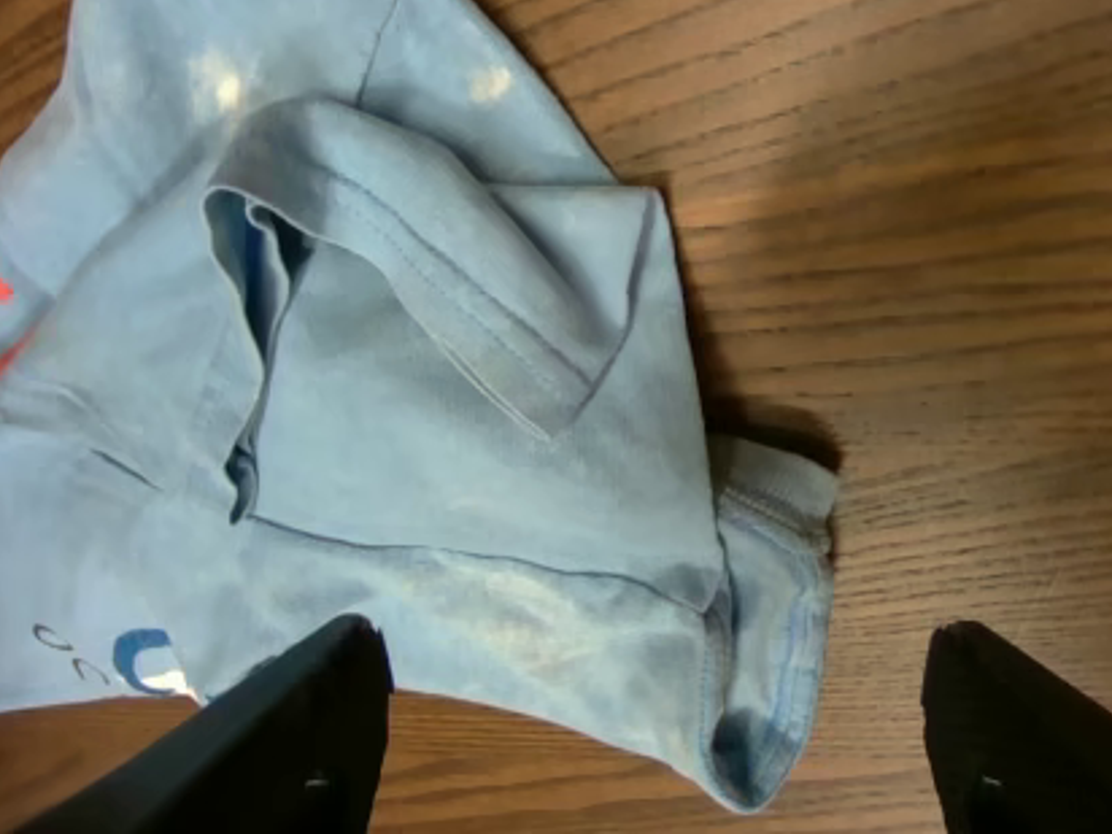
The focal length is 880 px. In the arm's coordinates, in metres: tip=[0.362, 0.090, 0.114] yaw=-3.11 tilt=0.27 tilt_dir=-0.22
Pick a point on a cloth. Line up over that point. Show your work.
Cloth: at (292, 352)
Spot straight below the gripper: (789, 316)
Offset right in the image ≈ -0.109 m
Offset up in the image ≈ -0.008 m
Image right, in the arm's axes = (cos(yaw), sin(yaw)) = (cos(-3.11), sin(-3.11)) = (-1.000, -0.032)
Image up, in the arm's axes = (-sin(yaw), cos(yaw)) = (0.032, -1.000)
Move = offset right × image right + offset up × image up = -0.109 × (-1.000, -0.032) + (-0.008) × (0.032, -1.000) = (0.109, 0.011) m
Goal = tip + move = (0.362, 0.090) + (0.109, 0.011) = (0.471, 0.101) m
Distance to move = √(0.109² + 0.011²) = 0.110 m
Lined up already (within 0.02 m)? 0.110 ≥ 0.02, so no
